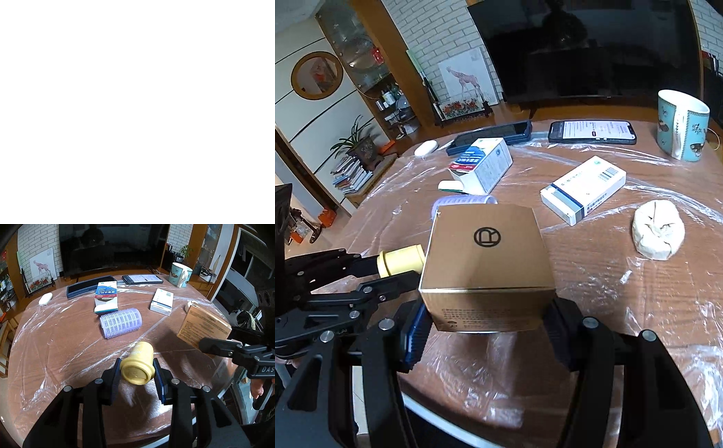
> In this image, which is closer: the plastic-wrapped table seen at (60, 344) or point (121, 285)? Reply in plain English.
I'd say the plastic-wrapped table seen at (60, 344).
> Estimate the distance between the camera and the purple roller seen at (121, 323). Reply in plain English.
It's about 6.9 in away.
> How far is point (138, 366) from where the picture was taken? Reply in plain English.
It's 3.6 in away.
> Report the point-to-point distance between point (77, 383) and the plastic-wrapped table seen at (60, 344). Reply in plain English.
I'd say 3.4 in.
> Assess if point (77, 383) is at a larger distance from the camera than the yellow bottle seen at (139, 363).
yes
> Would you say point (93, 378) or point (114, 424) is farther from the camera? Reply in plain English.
Point (93, 378) is further away.
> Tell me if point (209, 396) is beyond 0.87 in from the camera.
yes
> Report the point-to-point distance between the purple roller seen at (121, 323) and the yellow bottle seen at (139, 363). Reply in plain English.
Roughly 3.9 in.
